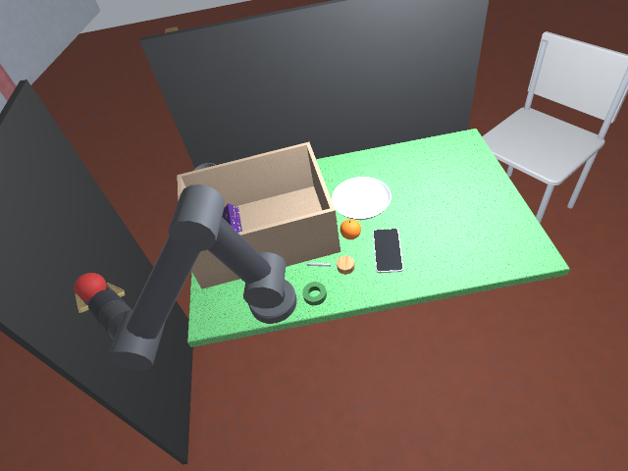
Q1. Find the depth of the spot at (416, 427). Answer in feet. Answer in JSON.
A1. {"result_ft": 5.8}

Q2. please estimate depth for the bowl at (361, 197)
Answer in feet. Answer in JSON.
A2. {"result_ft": 4.5}

Q3. Camera distance of the cylinder at (345, 265) (feet)? Answer in JSON.
A3. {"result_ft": 3.9}

Q4. Give me the depth of the spot at (300, 181). Answer in feet. Answer in JSON.
A4. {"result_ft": 4.6}

Q5. How far is the phone at (388, 250) from me, looking through this camera (feet)? Answer in JSON.
A5. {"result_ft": 4.0}

Q6. Is the spot at (209, 169) located more distant from the camera compared to the spot at (549, 170)? Answer in JSON.
A6. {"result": false}

Q7. Need depth of the spot at (101, 281) from the camera. Answer in feet. Answer in JSON.
A7. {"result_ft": 3.7}

Q8. Could you estimate how far the spot at (436, 143) is from the camera (feet)? Answer in JSON.
A8. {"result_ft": 4.9}

